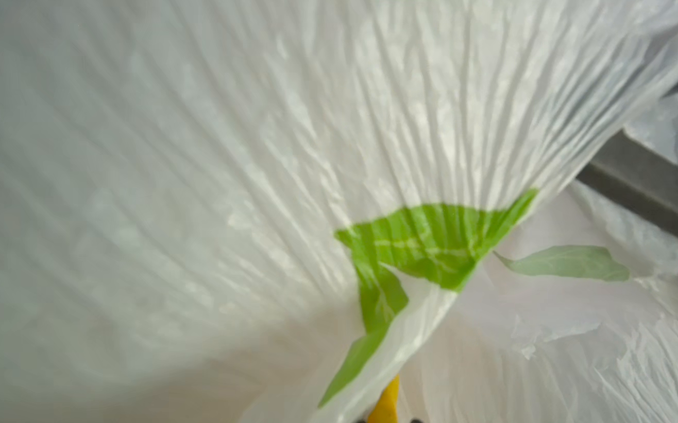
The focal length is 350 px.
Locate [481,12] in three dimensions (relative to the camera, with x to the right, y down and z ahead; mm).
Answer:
(26, -34, 63)

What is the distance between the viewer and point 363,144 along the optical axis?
6.8cm

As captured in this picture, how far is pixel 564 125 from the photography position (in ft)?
0.20

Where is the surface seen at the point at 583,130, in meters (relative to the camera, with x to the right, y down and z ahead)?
(0.046, -0.014, 0.061)

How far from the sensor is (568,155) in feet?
0.20

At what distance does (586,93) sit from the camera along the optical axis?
2.47 inches

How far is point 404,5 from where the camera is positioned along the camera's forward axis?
6.4 cm

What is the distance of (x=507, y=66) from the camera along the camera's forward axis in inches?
2.53

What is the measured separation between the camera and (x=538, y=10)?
64 millimetres

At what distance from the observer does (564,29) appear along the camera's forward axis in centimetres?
6.4

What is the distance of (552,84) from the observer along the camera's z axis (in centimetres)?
6.4
